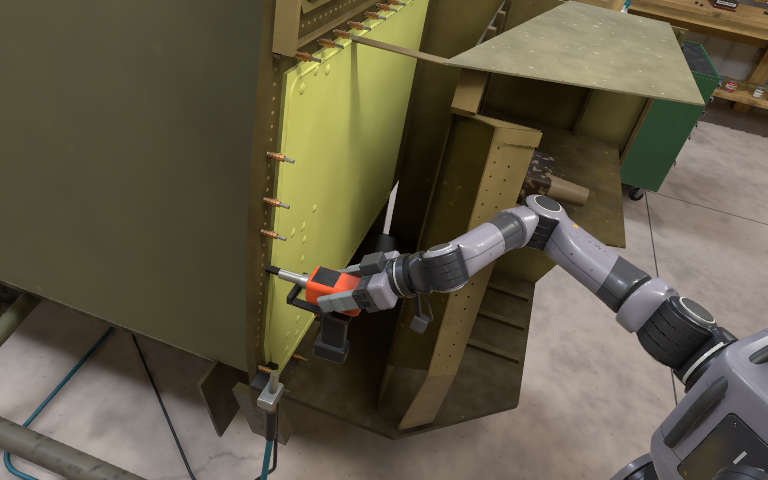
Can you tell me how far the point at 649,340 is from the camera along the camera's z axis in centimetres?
81.7

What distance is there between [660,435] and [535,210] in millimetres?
408

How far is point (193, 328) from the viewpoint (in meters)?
1.270

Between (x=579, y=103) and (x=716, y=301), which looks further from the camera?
(x=716, y=301)

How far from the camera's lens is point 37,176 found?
116.8 centimetres

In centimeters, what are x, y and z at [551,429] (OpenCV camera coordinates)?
(64.2, 72.7, 201.5)

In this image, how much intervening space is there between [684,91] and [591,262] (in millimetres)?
434

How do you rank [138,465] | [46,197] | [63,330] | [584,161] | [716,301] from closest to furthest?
[46,197] < [584,161] < [138,465] < [63,330] < [716,301]

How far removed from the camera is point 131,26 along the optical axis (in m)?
0.909

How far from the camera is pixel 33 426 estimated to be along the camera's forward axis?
1.739 metres

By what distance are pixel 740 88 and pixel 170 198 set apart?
527.2 cm

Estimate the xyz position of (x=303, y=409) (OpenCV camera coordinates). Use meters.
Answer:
(-0.296, 0.623, 1.930)

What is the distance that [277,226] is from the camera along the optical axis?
0.932 metres

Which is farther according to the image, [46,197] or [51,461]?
[51,461]

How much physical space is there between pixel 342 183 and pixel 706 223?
9.958 feet

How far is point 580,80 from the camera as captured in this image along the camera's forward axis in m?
0.999

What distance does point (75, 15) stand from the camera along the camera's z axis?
0.932 meters

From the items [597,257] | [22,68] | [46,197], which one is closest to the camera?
[597,257]

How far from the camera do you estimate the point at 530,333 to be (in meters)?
2.394

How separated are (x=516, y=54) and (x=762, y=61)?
508.7 cm

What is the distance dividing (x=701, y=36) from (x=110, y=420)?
5.642 m

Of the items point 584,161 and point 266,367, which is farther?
point 584,161

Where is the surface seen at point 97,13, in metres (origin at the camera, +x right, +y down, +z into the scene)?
(-0.500, -0.395, 0.917)
